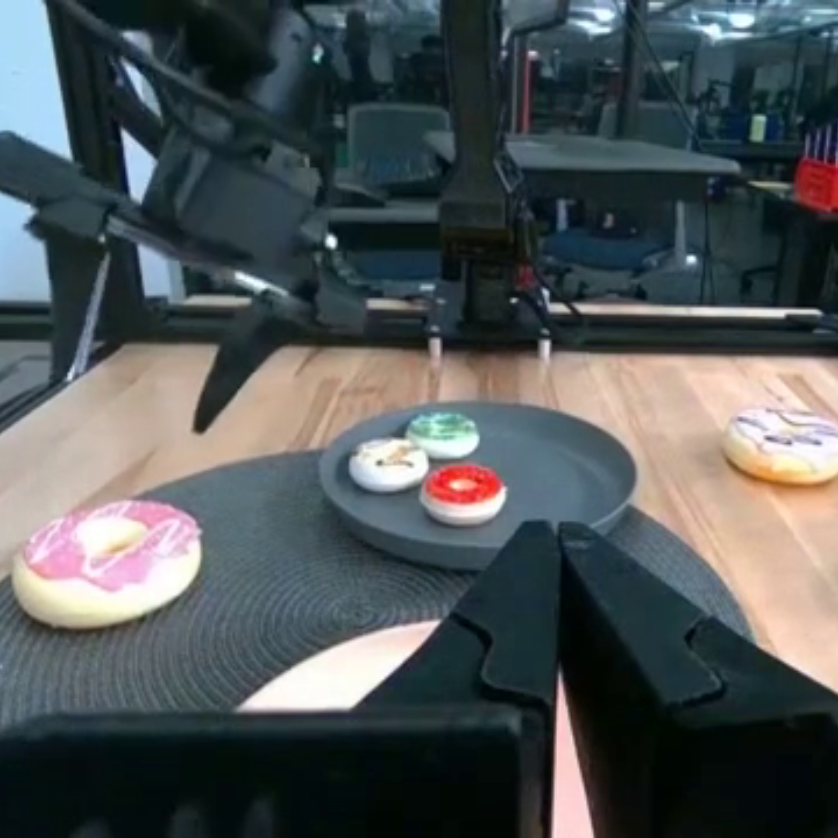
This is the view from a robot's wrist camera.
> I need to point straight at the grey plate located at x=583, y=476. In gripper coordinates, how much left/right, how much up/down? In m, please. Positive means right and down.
+0.051, +0.150
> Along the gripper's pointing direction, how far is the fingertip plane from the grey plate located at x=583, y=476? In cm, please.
35.4
